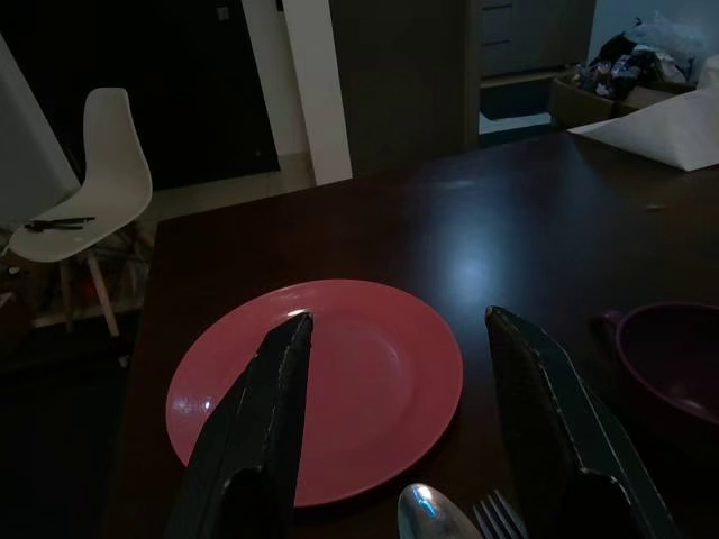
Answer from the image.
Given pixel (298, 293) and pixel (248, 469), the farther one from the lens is pixel (298, 293).
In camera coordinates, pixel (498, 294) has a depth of 41 cm.
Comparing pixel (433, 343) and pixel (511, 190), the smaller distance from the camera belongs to pixel (433, 343).
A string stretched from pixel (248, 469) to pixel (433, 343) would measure 29 cm.
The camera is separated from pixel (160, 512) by 27 cm.
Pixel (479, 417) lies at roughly 30 cm from the camera.
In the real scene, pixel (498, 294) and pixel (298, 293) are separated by 18 cm, point to point.
